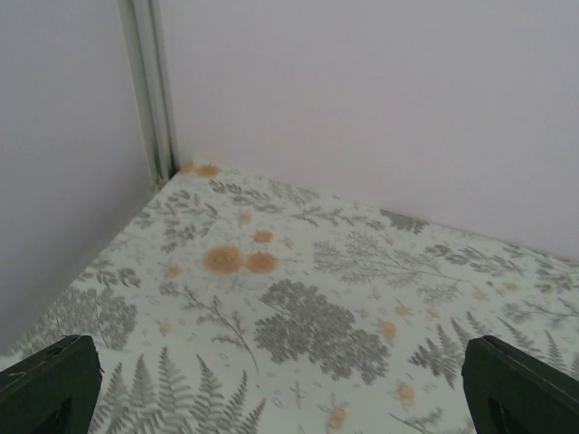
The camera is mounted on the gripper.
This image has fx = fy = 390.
**Is the surface at (x=505, y=40) nearer the camera than the surface at (x=169, y=77) is?**
yes

**From the viewpoint of this shot, is the surface at (x=447, y=33) under 760 mm away?**
yes

**How far away does the surface at (x=59, y=334) sit from the point where this was shot, in mm?**
331

